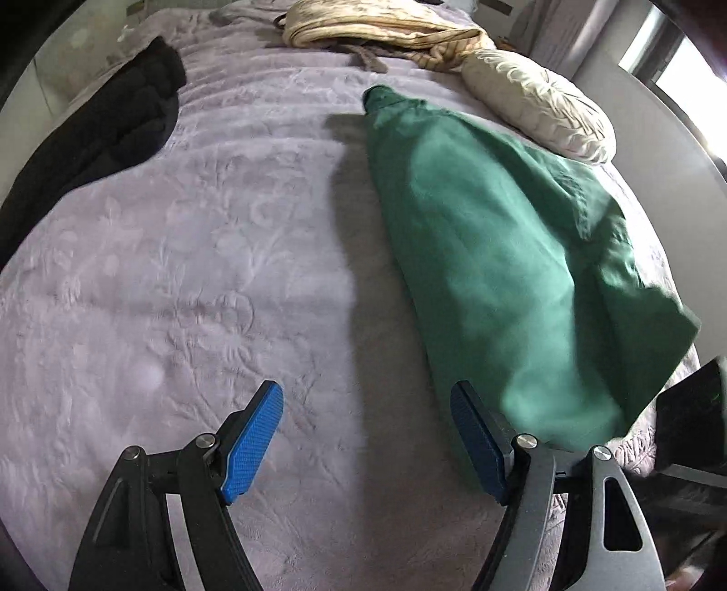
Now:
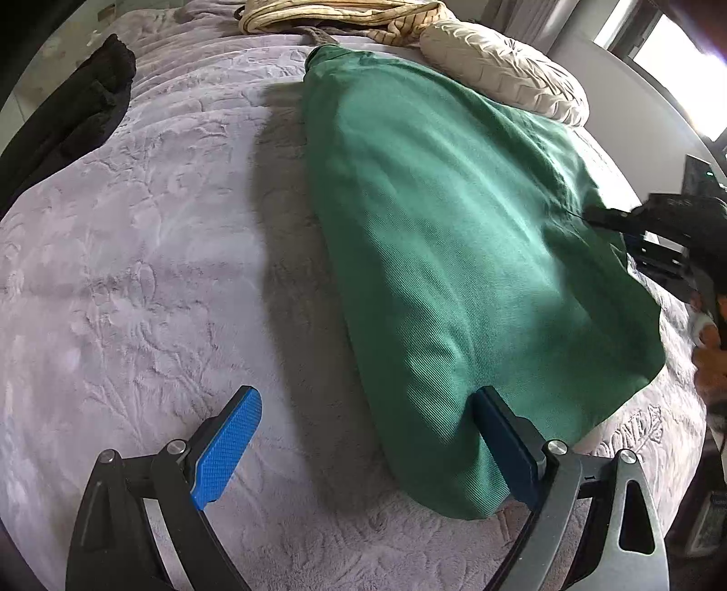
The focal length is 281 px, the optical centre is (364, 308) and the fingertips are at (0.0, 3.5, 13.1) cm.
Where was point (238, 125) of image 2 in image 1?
[314, 159]
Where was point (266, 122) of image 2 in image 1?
[341, 160]
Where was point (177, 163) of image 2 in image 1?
[256, 192]
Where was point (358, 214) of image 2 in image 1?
[434, 265]
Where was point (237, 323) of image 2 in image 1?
[339, 353]
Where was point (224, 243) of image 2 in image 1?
[320, 280]
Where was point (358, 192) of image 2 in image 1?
[433, 246]
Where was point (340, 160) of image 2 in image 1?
[415, 217]
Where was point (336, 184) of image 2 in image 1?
[413, 237]
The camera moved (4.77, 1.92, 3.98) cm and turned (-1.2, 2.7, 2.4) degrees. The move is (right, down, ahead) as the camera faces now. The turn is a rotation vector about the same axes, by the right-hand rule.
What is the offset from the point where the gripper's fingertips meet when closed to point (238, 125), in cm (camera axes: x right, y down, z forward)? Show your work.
In image 1: (314, 159)
Lens distortion: too large to triangulate
Estimated depth: about 19.4 cm
Right of the camera: about -11.3 cm
Down from the camera: about -16.4 cm
Offset = (right, down, depth) - fingertips = (-11.3, -16.4, 19.4) - (0.0, 3.5, 13.1) = (-11.3, -19.9, 6.3) cm
Between the fingers? no
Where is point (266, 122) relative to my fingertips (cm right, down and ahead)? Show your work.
In image 1: (341, 160)
Lens distortion: too large to triangulate
Estimated depth: about 20.1 cm
Right of the camera: about -8.8 cm
Down from the camera: about -16.7 cm
Offset = (right, down, depth) - fingertips = (-8.8, -16.7, 20.1) - (0.0, 3.5, 13.1) = (-8.8, -20.2, 7.0) cm
Between the fingers? no
